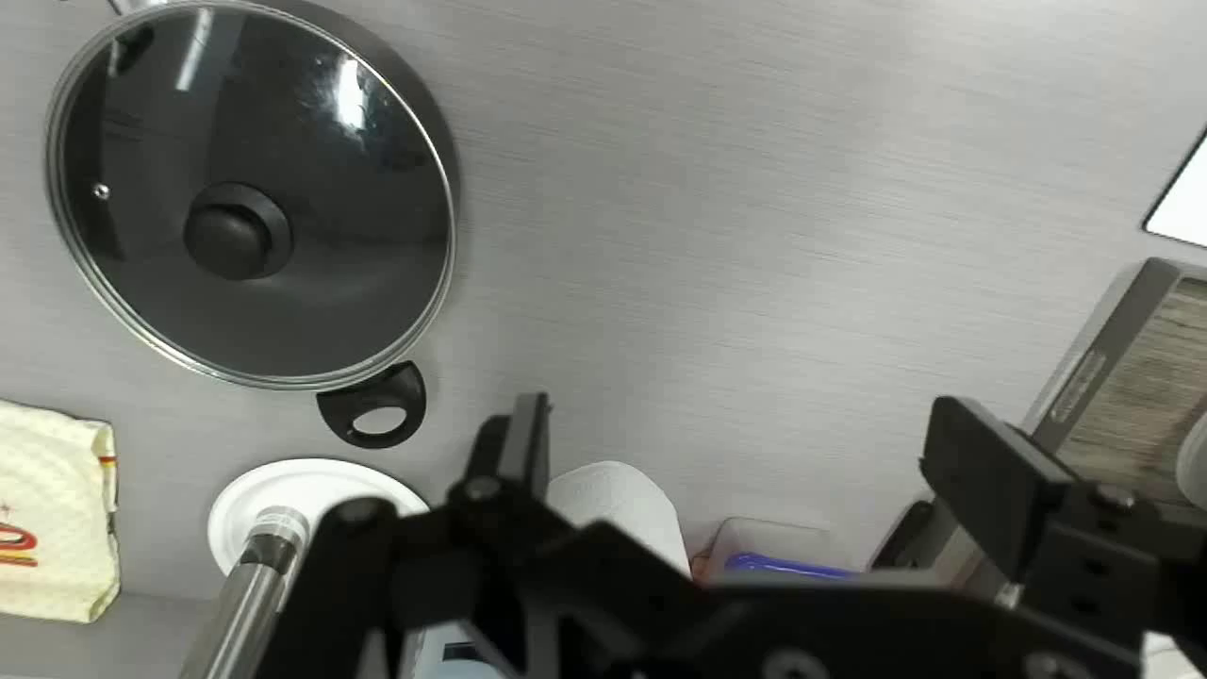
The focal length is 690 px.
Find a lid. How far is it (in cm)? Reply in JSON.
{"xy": [320, 282], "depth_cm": 46.5}
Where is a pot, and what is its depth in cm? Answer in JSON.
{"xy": [421, 99], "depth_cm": 45.1}
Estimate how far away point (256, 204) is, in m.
0.389
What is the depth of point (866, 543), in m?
0.747
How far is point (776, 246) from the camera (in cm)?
57.2
